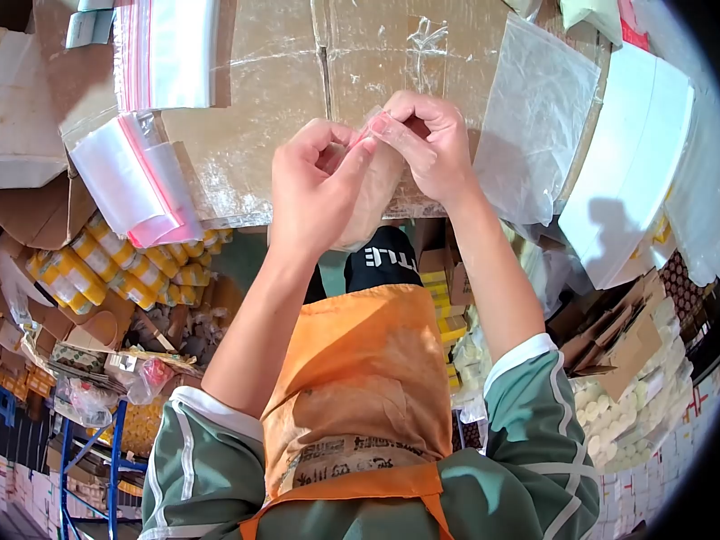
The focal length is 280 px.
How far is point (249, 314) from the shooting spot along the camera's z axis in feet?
0.735

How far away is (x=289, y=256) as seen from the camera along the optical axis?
20.3 centimetres

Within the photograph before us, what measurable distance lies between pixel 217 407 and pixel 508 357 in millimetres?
341

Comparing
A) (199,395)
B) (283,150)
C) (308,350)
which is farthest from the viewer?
(308,350)

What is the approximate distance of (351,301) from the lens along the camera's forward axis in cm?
49.1

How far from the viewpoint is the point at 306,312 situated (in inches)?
19.37

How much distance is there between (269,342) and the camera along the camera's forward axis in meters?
0.237

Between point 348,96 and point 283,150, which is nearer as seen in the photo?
point 283,150

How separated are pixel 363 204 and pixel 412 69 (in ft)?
0.660

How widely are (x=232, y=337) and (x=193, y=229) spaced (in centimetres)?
26.5

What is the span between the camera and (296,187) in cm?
19.1

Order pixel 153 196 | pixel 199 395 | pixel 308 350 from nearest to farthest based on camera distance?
pixel 199 395 → pixel 153 196 → pixel 308 350

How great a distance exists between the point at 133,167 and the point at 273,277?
31.9cm

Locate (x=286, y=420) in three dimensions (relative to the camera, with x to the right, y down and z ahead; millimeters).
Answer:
(-114, 254, 403)

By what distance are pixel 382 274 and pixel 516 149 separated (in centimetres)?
34.3

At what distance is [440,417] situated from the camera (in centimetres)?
41.0

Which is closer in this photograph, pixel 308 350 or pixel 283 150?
pixel 283 150

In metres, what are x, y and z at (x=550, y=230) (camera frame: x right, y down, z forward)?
(0.526, -0.098, 0.619)

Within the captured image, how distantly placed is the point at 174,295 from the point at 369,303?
905 mm

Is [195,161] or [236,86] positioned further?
[195,161]

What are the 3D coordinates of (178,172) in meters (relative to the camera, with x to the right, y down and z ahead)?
(-0.267, -0.145, 0.328)

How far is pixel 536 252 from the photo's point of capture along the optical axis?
0.732 metres

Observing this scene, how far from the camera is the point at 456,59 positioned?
26.5cm
